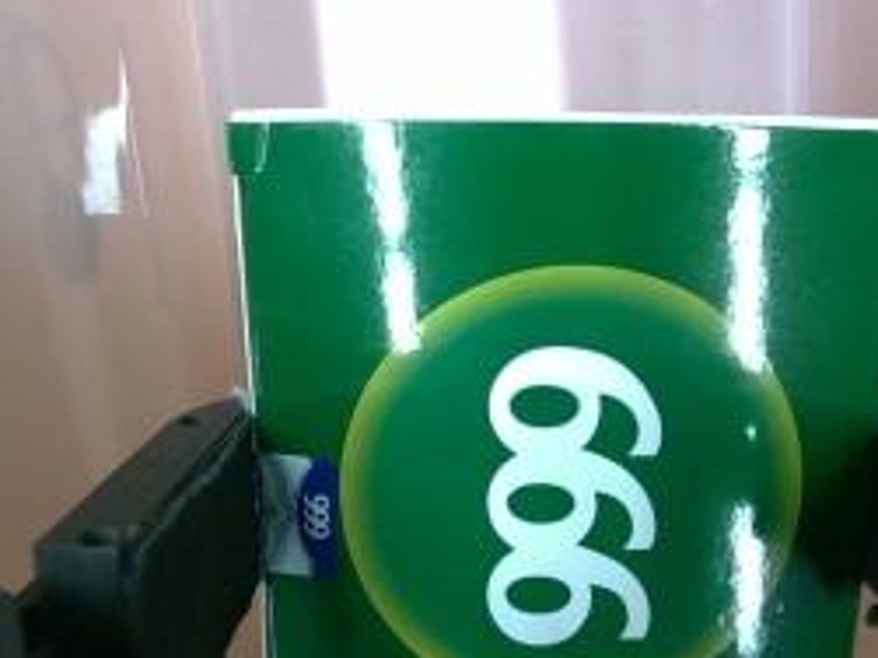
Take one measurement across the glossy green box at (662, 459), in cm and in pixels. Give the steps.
True span ≈ 6.2 cm
Opposite edges: (312, 456), (872, 462)
Apparent span = √((872 - 312)² + (462 - 456)²) = 560 px
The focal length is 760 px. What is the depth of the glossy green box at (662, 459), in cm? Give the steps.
Distance = focal length · true span / apparent span = 760 · 6.2 / 560 = 8.4 cm
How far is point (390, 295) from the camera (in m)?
0.082
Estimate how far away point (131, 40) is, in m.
0.181
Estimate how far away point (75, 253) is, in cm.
19.2
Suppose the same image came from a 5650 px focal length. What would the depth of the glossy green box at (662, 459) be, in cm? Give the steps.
Distance = focal length · true span / apparent span = 5650 · 6.2 / 560 = 62.6 cm
